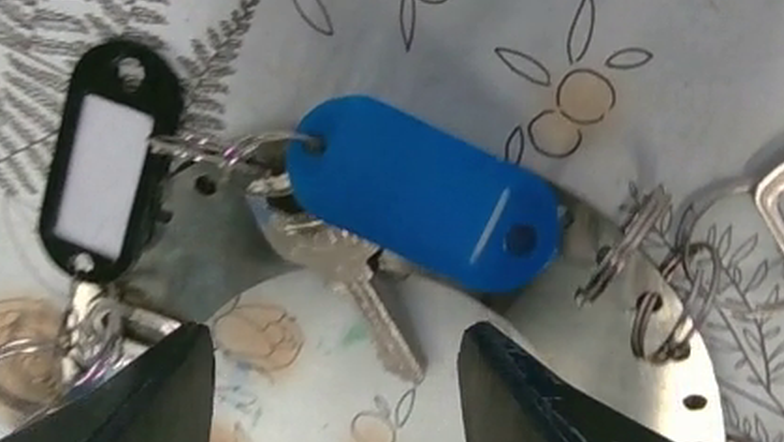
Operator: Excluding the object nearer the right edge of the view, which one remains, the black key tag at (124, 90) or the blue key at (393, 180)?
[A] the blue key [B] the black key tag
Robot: B
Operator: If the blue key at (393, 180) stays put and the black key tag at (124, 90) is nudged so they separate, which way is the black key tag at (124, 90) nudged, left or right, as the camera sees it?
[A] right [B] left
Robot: B
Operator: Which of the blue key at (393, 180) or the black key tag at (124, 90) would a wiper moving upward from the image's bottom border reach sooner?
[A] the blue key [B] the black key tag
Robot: A
